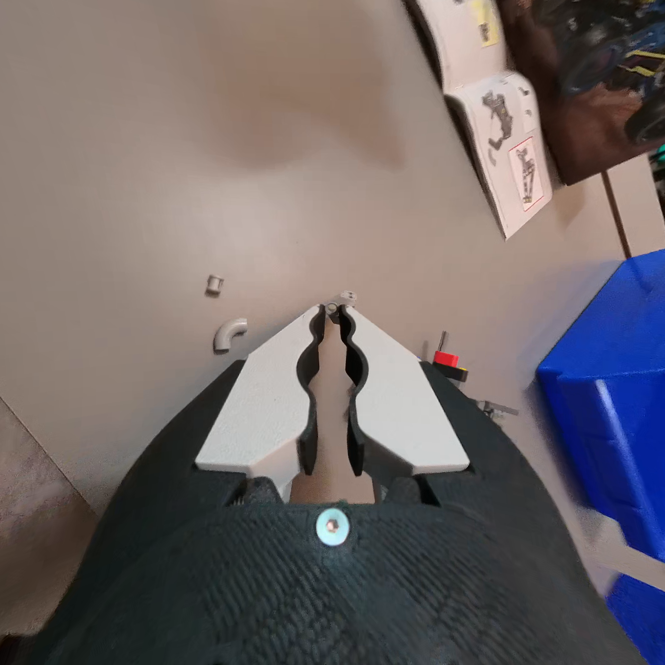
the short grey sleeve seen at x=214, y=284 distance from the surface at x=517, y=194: 11.5 inches
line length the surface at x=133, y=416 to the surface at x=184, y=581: 4.3 inches
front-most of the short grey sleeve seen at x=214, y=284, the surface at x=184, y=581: The surface at x=184, y=581
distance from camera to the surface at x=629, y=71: 9.2 inches
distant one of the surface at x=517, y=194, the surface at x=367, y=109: The surface at x=517, y=194
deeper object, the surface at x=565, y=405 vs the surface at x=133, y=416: The surface at x=565, y=405
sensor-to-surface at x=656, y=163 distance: 64.1 inches
